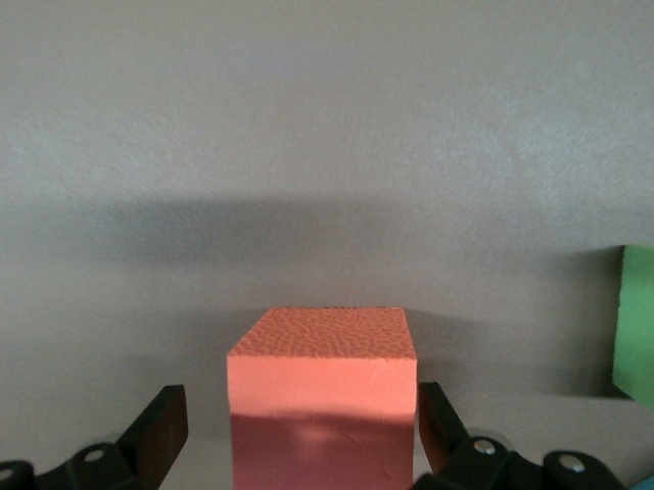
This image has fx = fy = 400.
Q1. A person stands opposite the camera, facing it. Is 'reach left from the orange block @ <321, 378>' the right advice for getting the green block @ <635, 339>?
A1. yes

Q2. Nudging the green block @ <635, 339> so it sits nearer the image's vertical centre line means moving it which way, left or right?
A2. left

